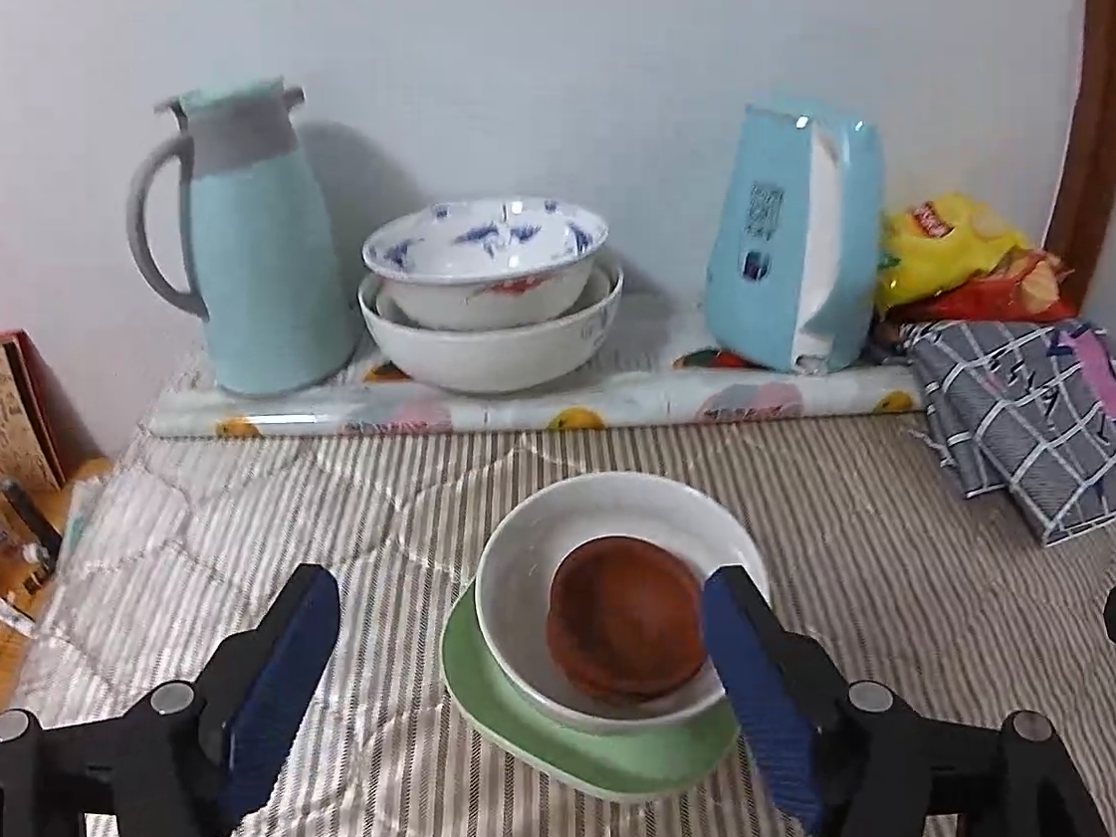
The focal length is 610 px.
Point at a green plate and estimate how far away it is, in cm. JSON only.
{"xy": [649, 762], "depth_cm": 22.4}
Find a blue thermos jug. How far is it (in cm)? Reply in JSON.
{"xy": [273, 310], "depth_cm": 42.9}
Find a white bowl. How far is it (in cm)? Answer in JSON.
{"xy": [517, 358], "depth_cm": 38.9}
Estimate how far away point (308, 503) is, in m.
0.383
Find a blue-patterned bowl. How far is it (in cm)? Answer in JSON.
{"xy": [517, 237], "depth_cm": 51.0}
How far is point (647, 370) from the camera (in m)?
0.476
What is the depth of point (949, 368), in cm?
36.0
